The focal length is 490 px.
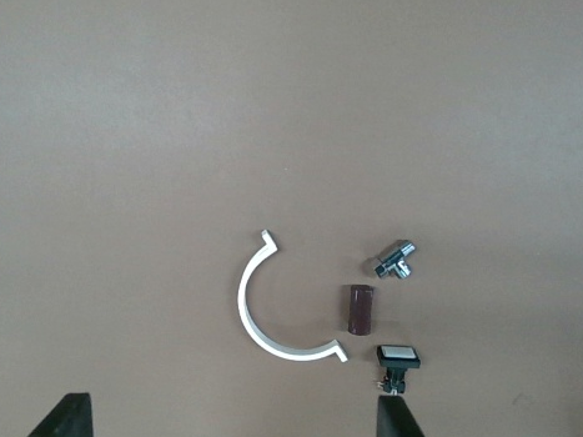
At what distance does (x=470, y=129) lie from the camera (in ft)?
2.031

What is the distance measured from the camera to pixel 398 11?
0.602 metres

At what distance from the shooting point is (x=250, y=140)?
617mm

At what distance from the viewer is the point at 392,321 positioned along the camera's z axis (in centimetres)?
64.5

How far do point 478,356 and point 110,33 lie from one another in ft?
2.083

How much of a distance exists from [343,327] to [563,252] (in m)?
0.298

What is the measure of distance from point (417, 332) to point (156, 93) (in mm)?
460

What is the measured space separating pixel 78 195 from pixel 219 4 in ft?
0.988

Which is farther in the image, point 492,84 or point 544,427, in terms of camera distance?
point 544,427

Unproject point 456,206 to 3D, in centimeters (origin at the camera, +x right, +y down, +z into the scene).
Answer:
(20.9, -1.5, 63.0)

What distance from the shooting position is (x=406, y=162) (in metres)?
0.623

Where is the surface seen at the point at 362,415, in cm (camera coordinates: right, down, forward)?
(9.8, 27.1, 65.9)

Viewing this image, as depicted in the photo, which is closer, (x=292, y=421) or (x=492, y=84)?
(x=492, y=84)

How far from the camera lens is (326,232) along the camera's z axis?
0.631 metres

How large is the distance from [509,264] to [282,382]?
33.8 centimetres

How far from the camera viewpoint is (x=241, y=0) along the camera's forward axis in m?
0.598

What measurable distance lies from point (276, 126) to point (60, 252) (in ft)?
1.089

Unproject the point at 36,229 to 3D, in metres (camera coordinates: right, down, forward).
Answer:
(-0.340, 0.014, 0.625)

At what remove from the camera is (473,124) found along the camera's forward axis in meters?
0.618

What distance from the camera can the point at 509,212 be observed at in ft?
2.072

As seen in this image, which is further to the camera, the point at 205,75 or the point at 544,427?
the point at 544,427
